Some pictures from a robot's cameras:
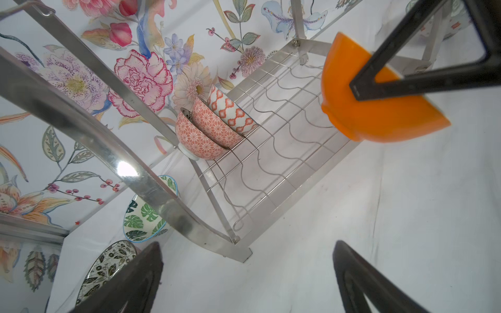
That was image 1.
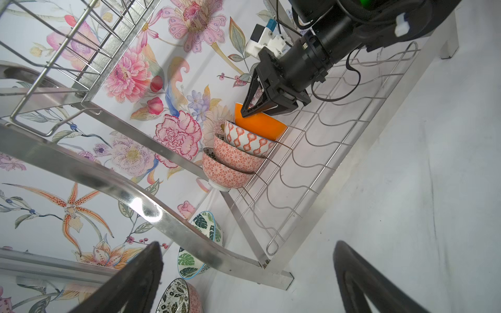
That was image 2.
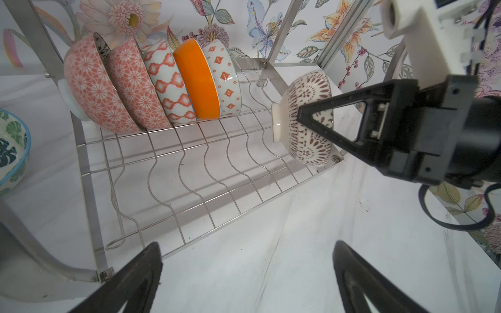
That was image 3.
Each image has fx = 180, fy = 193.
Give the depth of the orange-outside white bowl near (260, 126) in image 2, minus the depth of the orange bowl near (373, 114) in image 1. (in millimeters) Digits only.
184

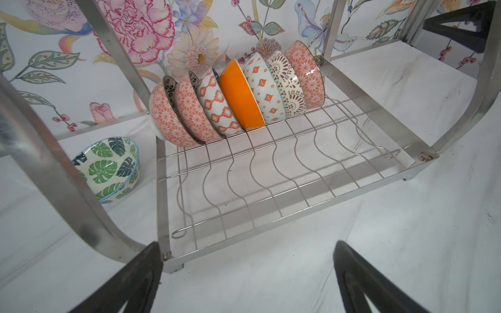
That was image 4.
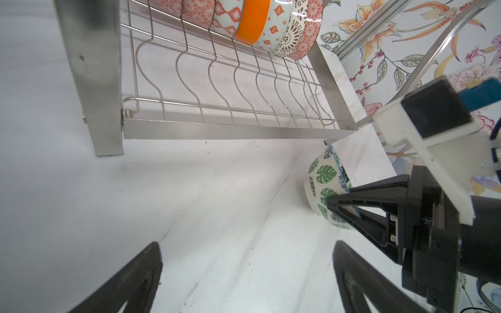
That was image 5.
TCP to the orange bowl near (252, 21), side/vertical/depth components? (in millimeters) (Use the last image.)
right: 6, up: 128, forward: 223

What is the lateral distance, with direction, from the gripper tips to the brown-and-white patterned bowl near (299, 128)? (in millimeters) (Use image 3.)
right: 50

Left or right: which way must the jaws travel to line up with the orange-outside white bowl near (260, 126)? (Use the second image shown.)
right

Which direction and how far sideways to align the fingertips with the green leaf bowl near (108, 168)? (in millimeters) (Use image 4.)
left: 264

